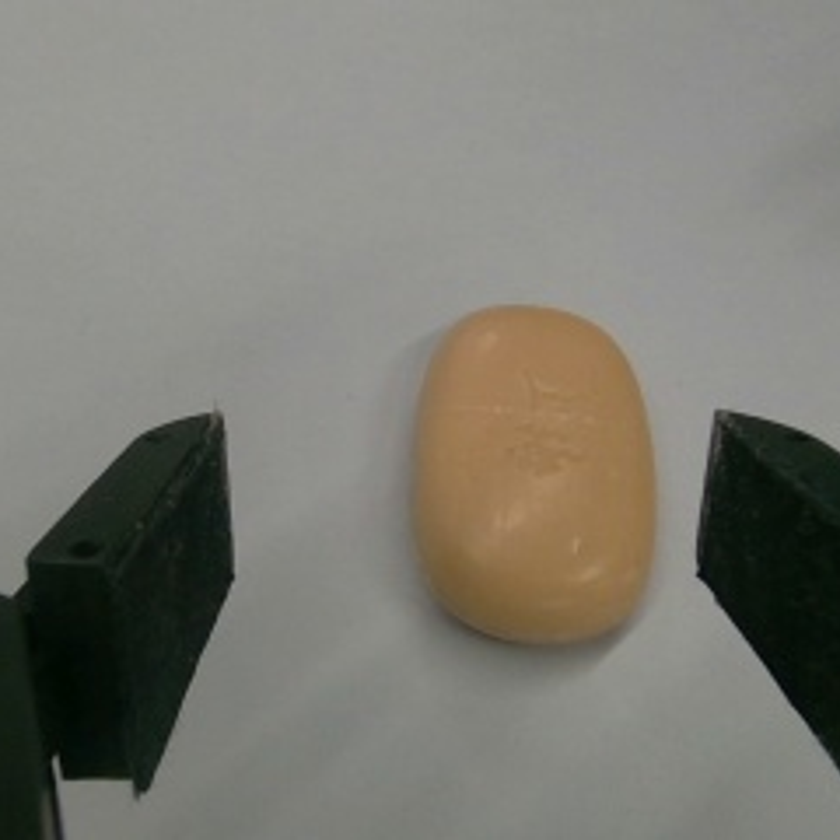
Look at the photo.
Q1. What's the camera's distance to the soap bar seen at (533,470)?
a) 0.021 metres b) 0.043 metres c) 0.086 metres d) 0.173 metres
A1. d) 0.173 metres

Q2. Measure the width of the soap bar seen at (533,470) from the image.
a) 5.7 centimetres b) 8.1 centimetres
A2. a) 5.7 centimetres

